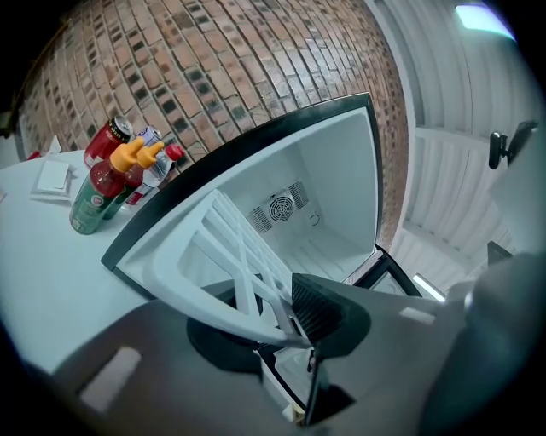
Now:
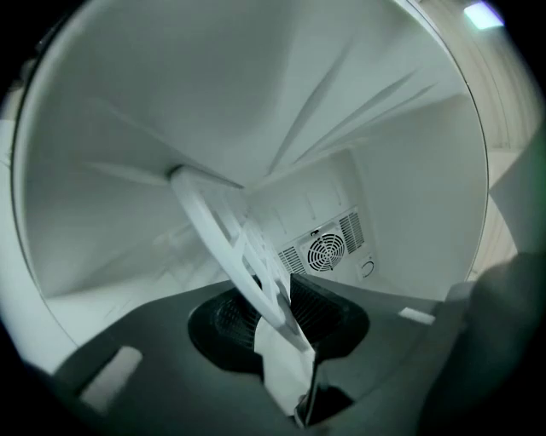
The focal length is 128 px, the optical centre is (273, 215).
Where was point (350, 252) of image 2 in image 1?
[299, 208]
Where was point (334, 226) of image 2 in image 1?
[285, 191]
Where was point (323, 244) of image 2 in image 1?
[278, 203]
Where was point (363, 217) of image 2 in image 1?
[307, 185]
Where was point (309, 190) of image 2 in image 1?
[265, 169]
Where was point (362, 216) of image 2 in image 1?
[305, 184]
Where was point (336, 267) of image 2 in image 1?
[290, 218]
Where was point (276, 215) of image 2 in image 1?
[245, 187]
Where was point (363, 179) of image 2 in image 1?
[304, 158]
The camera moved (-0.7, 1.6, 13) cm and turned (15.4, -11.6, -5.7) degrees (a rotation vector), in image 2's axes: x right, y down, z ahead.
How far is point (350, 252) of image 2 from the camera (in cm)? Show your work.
Match in image 1: (299, 208)
Lens distortion: too large to triangulate
Estimated depth ≈ 25.4 cm
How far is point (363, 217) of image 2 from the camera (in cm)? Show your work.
Match in image 1: (307, 185)
Lens distortion: too large to triangulate
Estimated depth ≈ 24.2 cm
